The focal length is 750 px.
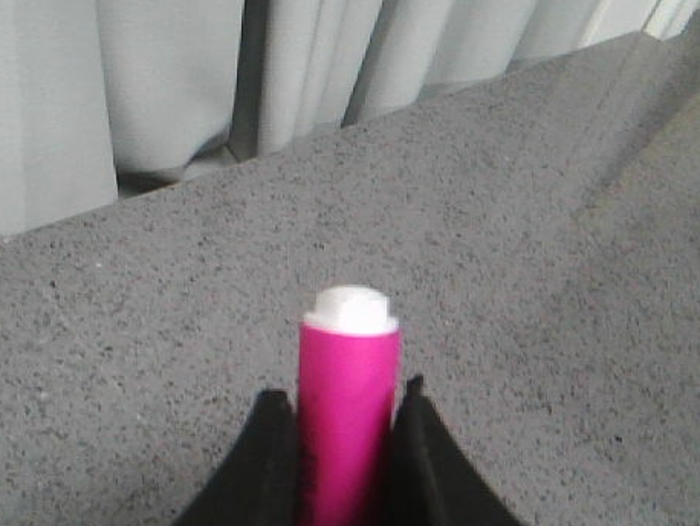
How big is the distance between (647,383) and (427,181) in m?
0.175

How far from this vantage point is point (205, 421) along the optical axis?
0.314 metres

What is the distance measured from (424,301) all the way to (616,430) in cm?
11.3

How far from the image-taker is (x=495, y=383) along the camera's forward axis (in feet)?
1.230

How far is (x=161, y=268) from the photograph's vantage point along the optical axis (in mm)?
364

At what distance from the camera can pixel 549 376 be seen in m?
0.387

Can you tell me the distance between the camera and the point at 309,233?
0.413m

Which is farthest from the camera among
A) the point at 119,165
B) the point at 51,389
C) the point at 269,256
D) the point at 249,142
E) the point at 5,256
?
the point at 249,142

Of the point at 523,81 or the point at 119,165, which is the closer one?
the point at 119,165

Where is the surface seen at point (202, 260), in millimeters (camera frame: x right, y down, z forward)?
(-74, -1, 375)

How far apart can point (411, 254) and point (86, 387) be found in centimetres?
19.2

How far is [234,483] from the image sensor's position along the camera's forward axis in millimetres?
86

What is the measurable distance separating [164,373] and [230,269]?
7.1 centimetres

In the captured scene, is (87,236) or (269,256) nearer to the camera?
(87,236)

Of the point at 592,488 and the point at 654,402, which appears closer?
the point at 592,488

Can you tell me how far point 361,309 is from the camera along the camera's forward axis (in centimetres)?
10.3

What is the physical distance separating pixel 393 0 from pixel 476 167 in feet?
0.407

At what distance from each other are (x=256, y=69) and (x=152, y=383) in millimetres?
228

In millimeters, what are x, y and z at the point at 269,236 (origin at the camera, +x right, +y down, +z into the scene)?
(-43, -14, 402)

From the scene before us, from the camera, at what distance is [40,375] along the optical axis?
0.306m

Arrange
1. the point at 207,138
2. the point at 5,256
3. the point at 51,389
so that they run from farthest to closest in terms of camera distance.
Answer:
1. the point at 207,138
2. the point at 5,256
3. the point at 51,389

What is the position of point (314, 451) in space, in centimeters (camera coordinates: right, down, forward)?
(-0.5, 2.6, 10.4)

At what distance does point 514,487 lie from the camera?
335 mm
